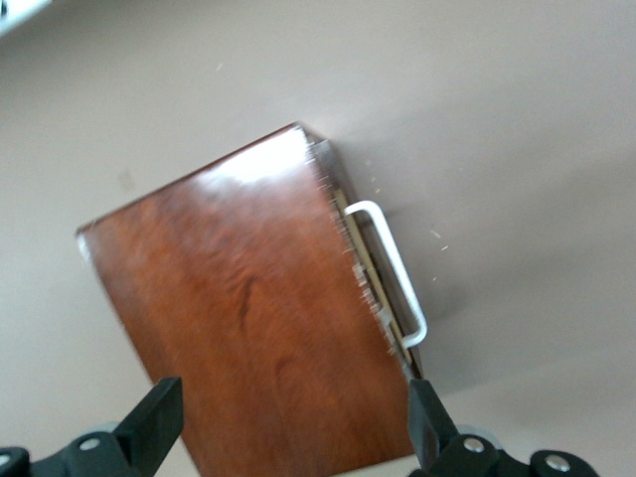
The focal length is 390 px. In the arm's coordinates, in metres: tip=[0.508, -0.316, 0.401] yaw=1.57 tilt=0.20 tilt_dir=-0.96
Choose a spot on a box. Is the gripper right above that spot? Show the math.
Box: pixel (248, 327)
Going straight down, the gripper lands at: (345, 267)
Gap right in the image ≈ -0.096 m
Gap up in the image ≈ -0.064 m
Image right, in the arm's axes = (cos(yaw), sin(yaw)) = (cos(1.57), sin(1.57)) = (0.001, 1.000)
Image up, in the arm's axes = (-sin(yaw), cos(yaw)) = (-1.000, 0.001)
Move = gap right × image right + gap up × image up = -0.096 × (0.001, 1.000) + (-0.064) × (-1.000, 0.001) = (0.064, -0.096) m
New position = tip + move = (0.508, -0.316) + (0.064, -0.096) = (0.572, -0.412) m
Length of the move = √(0.064² + (-0.096)²) = 0.115 m
Lined up (within 0.02 m)? 0.115 ≥ 0.02, so no
